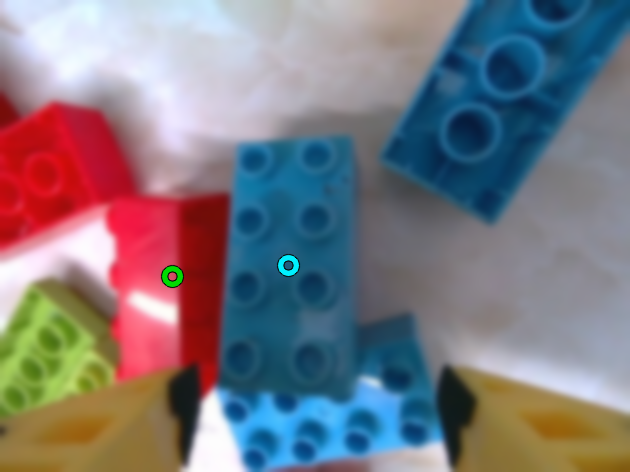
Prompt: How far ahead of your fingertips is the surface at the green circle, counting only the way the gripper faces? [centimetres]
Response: 1.8 cm.

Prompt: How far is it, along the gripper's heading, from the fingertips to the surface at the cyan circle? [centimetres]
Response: 1.2 cm.

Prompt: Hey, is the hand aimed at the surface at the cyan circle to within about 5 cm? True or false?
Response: True.

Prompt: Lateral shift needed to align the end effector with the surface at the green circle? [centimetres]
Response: Left: 3.8 cm.

